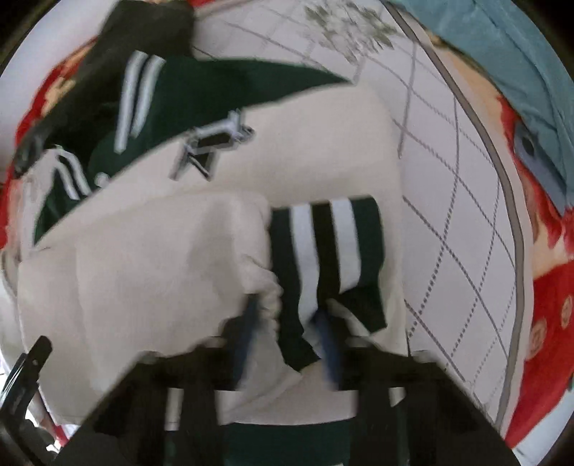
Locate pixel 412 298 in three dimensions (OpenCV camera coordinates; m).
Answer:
(0.081, 0.035, 0.121)

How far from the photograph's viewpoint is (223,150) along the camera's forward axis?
0.448 feet

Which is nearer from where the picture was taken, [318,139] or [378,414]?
[378,414]

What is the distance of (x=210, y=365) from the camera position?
68mm

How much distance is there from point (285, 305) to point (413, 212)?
10.1 cm

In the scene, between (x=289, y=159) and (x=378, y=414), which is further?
(x=289, y=159)

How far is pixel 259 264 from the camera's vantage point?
0.109 metres

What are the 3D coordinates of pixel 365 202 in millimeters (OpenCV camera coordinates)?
(39, -20, 101)

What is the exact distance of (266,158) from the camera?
135 mm

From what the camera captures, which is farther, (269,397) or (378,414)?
(269,397)

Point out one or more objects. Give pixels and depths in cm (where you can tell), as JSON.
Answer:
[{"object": "cream fabric", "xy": [144, 272], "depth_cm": 12.0}, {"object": "light blue quilt", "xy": [502, 65]}]

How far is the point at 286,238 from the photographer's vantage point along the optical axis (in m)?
0.107

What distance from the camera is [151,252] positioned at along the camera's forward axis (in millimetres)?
120

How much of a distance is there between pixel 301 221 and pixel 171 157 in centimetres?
11.2

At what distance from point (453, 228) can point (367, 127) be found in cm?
9.4

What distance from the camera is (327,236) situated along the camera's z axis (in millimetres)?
101

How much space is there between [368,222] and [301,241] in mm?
34

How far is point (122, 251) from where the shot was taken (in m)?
0.121
